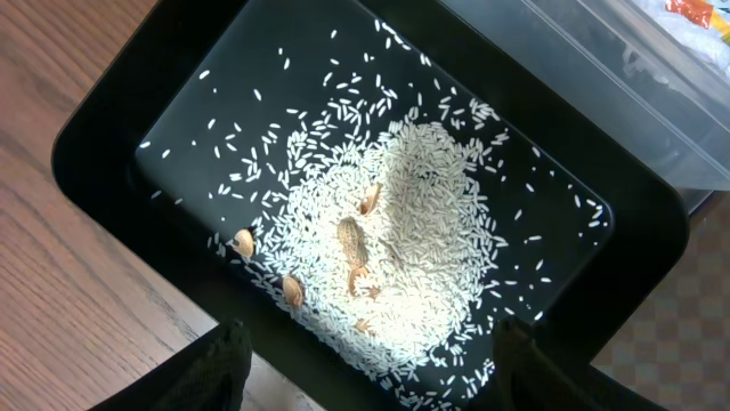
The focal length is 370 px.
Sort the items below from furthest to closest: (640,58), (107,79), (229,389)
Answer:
(107,79)
(640,58)
(229,389)

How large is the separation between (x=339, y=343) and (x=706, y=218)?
22.1 cm

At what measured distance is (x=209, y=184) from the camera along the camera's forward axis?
8.55 inches

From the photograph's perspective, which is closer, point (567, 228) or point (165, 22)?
point (165, 22)

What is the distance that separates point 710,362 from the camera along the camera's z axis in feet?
0.69

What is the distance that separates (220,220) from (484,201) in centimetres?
15.3

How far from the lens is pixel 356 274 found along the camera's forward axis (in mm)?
212

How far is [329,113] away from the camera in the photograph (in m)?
0.21

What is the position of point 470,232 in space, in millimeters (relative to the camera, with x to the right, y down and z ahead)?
(58, 15, 211)

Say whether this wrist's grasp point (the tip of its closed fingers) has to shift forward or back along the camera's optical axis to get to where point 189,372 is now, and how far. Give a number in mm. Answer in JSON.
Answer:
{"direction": "back", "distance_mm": 27}

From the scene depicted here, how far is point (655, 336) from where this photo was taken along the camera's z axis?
21.1cm

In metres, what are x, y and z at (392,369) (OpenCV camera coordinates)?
(0.015, 0.095, 0.216)

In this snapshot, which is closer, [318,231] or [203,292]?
[203,292]

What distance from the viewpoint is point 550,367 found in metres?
0.07

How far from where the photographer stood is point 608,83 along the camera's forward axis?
0.14 metres

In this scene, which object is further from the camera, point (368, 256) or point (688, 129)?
point (368, 256)

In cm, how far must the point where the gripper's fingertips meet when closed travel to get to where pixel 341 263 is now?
11.8

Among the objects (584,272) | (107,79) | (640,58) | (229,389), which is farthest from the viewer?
(584,272)

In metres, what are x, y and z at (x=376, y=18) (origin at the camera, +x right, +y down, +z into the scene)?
(0.005, -0.107, 0.210)

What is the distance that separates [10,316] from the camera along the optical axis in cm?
22.8

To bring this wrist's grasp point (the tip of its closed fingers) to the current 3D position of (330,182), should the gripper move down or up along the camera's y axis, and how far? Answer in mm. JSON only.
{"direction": "up", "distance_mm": 48}

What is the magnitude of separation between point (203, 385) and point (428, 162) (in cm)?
16.4

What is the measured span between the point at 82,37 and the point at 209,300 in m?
0.18

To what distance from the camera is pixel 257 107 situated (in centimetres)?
21.4

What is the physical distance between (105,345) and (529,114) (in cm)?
28.2

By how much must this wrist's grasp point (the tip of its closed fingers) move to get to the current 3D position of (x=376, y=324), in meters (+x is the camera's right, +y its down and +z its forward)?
(0.006, 0.035, 0.118)

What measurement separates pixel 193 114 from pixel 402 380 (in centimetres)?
19.8
